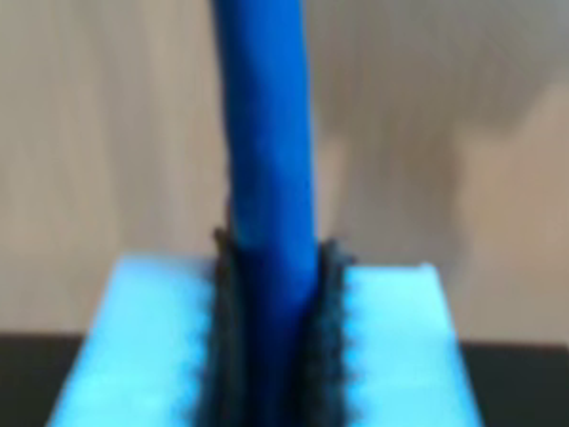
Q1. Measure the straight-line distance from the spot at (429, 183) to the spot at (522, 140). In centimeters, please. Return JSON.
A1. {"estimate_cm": 1.5}

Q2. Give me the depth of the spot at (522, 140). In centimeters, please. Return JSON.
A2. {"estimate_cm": 17.3}

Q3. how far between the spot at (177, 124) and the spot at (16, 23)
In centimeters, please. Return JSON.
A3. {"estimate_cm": 2.7}

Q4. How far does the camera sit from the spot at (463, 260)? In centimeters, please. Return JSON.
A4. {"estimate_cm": 18.3}

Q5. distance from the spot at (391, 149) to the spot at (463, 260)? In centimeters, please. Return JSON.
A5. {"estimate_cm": 2.2}

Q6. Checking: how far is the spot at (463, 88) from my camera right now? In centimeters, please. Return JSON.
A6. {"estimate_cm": 17.0}

